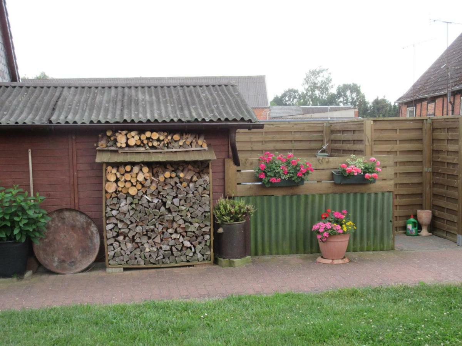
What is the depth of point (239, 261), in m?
8.07
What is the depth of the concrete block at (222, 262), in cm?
803.9
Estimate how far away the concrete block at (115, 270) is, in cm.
782.0
